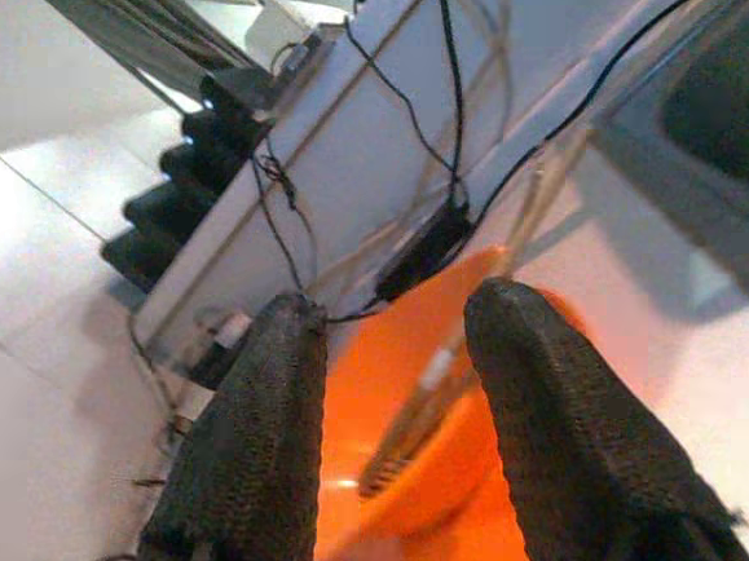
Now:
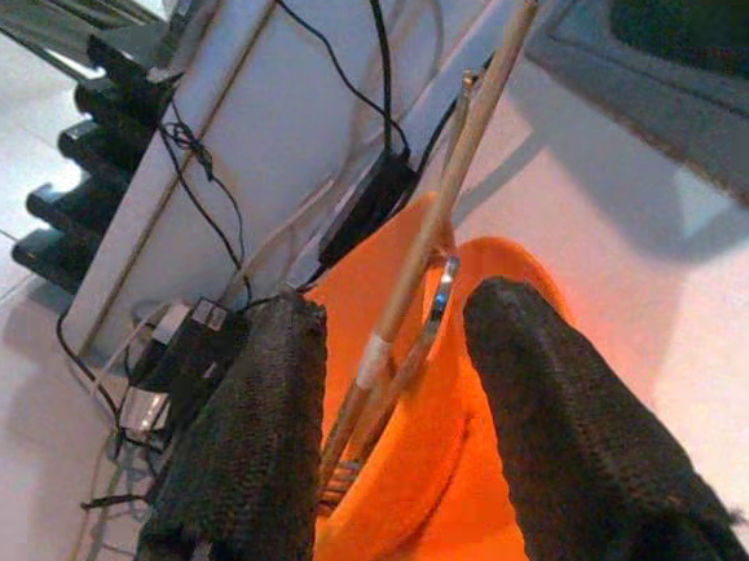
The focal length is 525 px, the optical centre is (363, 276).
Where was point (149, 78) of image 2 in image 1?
[254, 117]
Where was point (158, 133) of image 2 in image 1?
[249, 163]
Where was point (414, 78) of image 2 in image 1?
[481, 141]
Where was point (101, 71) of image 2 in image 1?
[207, 105]
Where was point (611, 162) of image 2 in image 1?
[645, 238]
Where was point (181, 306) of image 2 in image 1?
[242, 317]
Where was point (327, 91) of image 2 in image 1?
[403, 144]
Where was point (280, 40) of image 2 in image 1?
[366, 97]
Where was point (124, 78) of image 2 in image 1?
[227, 113]
